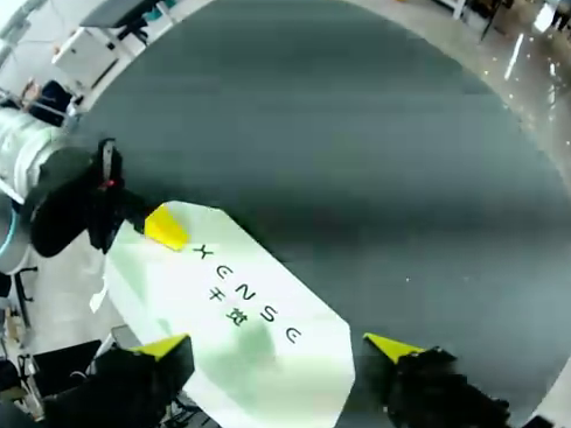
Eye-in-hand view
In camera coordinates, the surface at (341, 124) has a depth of 318 mm.
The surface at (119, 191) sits 202 mm from the camera.
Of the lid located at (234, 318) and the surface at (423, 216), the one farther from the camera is the surface at (423, 216).
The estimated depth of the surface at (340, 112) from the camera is 323 mm.
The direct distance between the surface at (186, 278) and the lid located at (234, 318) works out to 53 mm.
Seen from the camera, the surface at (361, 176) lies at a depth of 298 mm.
